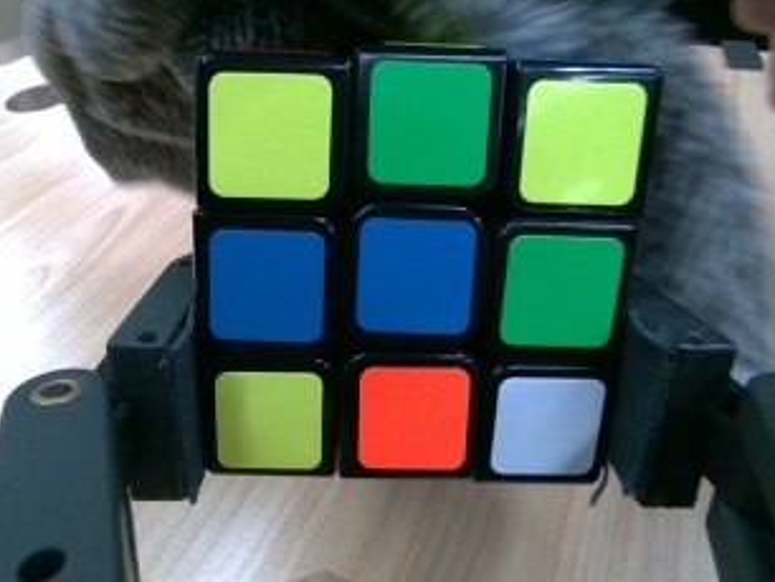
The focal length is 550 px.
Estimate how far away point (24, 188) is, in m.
0.305
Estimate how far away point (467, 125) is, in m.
0.070
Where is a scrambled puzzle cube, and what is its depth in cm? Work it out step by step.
Location: (424, 272)
Opposite edges: (196, 255), (626, 268)
Size in pixels = √((626 − 196)² + (268 − 255)²) = 430 px
Actual size ≈ 5.9 cm
Distance from the camera = focal length × actual size ÷ size in pixels = 550 × 5.9 ÷ 430 = 7.5 cm
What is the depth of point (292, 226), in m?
0.074
